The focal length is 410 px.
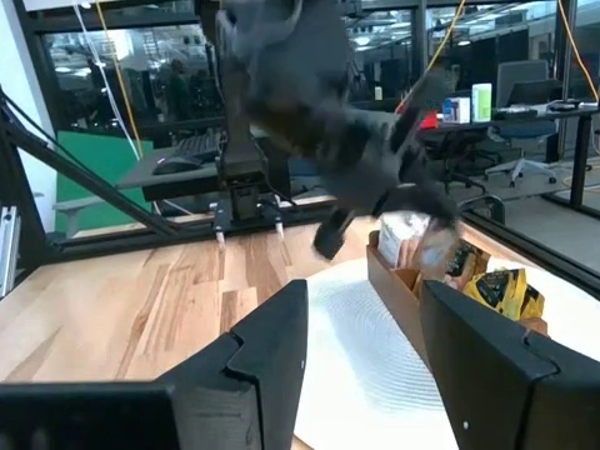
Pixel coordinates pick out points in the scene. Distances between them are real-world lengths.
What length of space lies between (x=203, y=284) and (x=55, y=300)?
0.204m

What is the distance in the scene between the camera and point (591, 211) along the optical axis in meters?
2.626

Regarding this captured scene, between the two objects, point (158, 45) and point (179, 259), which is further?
point (158, 45)

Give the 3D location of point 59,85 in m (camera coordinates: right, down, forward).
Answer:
(-1.815, -1.055, 3.227)

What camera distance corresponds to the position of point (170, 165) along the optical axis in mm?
1053

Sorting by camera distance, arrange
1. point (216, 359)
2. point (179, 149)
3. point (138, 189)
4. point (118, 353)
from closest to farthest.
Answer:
point (216, 359)
point (118, 353)
point (138, 189)
point (179, 149)

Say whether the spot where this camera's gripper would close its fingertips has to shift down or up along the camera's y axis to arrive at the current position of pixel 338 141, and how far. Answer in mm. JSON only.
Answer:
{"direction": "up", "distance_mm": 82}

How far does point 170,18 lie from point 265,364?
11.979ft

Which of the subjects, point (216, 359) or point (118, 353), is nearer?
point (216, 359)

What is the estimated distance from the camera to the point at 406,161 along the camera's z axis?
0.332 meters

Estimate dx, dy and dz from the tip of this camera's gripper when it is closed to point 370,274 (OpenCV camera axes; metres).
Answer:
(0.071, 0.043, 0.406)

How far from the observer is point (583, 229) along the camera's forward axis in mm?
2427

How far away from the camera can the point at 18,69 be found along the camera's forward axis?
112.84 inches

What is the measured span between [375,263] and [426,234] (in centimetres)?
8.7

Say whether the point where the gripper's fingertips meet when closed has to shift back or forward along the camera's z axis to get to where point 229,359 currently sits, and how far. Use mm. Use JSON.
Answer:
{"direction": "back", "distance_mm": 42}

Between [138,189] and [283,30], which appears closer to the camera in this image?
[283,30]

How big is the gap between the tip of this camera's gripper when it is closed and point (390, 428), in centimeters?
23.7

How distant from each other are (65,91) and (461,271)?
360.7 centimetres

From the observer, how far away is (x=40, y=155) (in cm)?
66.6

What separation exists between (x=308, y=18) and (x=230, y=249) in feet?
1.555

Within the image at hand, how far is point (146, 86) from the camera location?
3.300 m

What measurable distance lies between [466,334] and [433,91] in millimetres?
262

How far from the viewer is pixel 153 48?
324.2 cm

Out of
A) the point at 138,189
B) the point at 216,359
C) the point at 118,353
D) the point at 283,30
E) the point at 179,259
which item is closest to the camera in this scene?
the point at 216,359

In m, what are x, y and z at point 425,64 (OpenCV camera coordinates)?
(1.091, -1.392, 3.474)

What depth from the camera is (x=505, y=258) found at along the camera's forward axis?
53.2cm

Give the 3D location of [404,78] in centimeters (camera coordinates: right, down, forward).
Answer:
(91.1, -127.8, 350.5)
